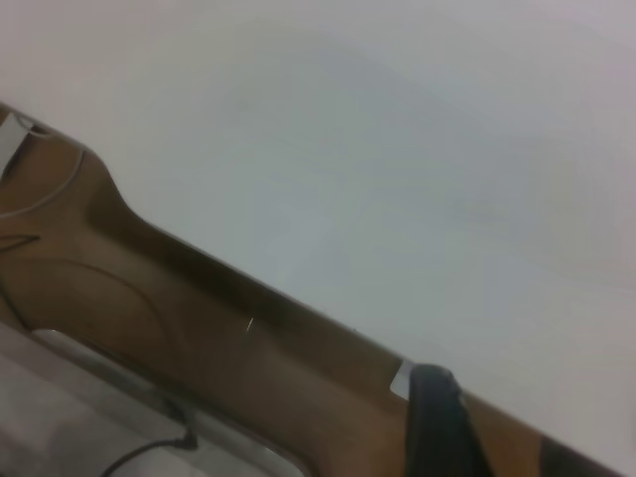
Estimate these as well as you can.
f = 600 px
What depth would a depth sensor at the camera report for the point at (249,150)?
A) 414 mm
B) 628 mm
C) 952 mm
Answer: A
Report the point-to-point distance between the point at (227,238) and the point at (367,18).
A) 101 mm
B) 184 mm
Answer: B
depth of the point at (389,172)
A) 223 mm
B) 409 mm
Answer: B
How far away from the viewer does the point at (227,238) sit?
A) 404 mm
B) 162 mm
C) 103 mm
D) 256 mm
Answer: A
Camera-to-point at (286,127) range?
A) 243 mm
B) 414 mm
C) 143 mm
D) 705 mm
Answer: B
